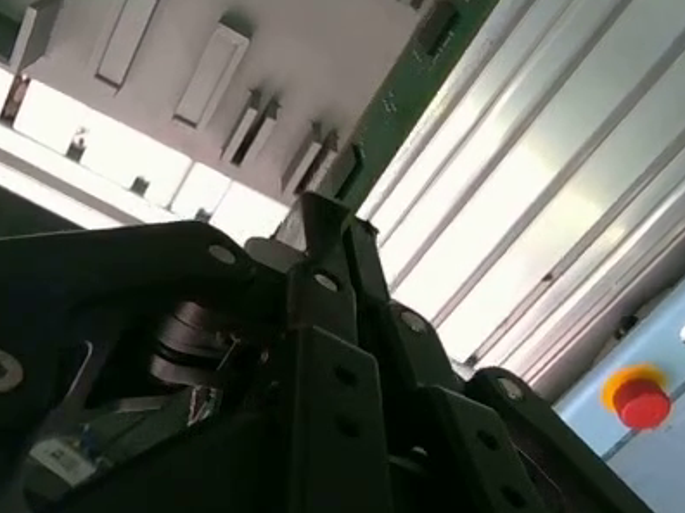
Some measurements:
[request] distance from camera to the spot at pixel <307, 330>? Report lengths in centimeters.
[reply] About 9.8 cm.
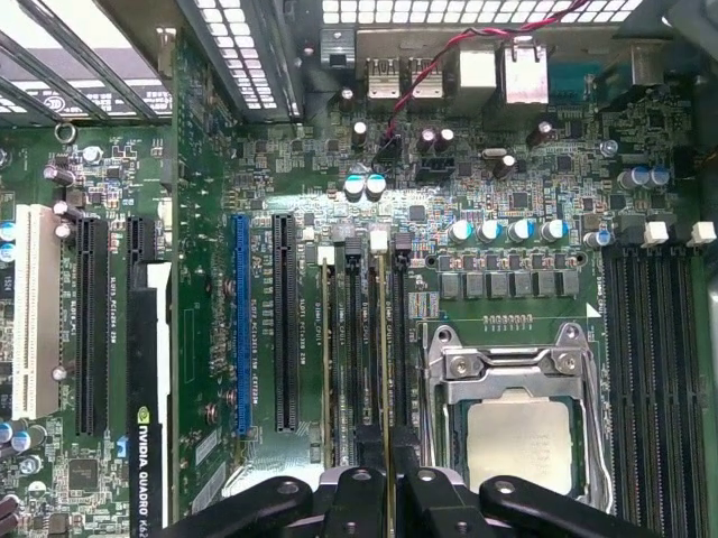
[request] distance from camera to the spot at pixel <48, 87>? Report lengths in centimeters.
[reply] About 16.6 cm.
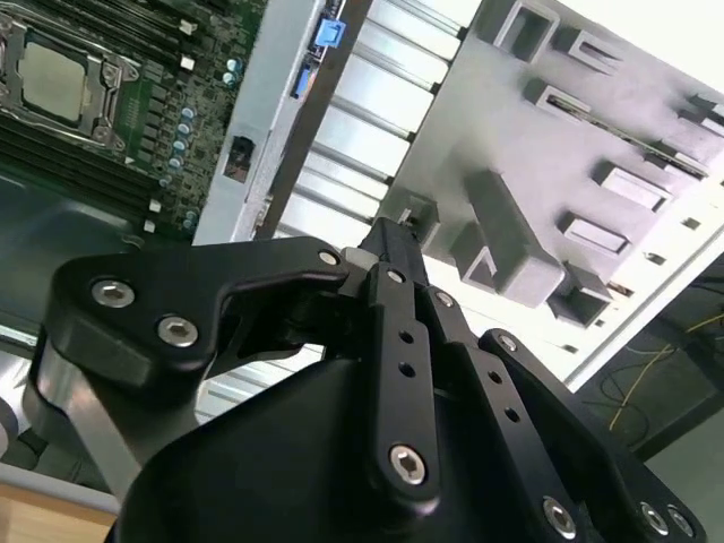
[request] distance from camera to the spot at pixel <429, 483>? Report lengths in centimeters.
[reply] About 6.3 cm.
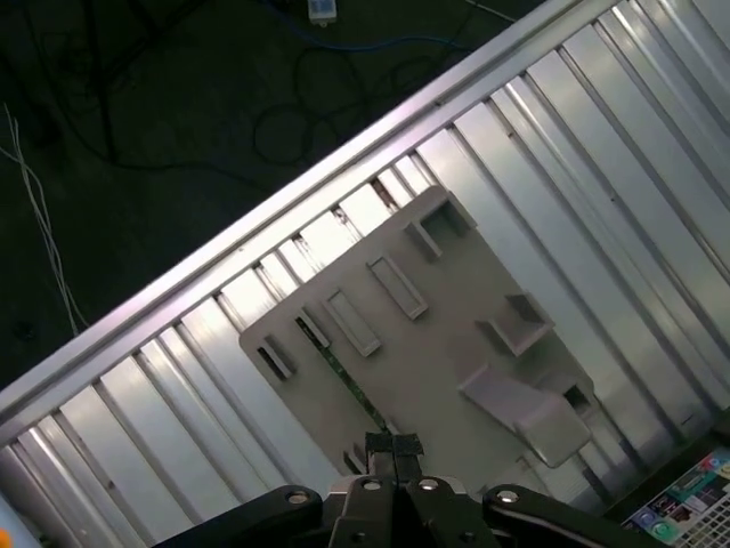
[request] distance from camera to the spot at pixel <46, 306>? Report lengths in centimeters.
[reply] About 117.1 cm.
